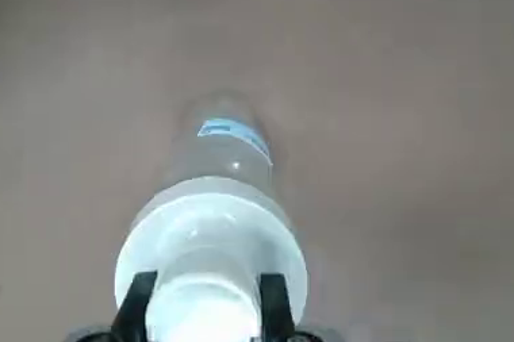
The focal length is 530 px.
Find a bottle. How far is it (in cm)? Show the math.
Location: (215, 230)
Edges: (134, 221), (303, 305)
Size in pixels = sqrt((303 - 134)**2 + (305 - 221)**2) = 189 px
True size ~ 6.0 cm
Distance = focal length * true size / size in pixels = 530 * 6.0 / 189 = 16.8 cm
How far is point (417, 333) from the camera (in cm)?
42.3
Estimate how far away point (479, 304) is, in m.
0.424
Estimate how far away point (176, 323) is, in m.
0.128
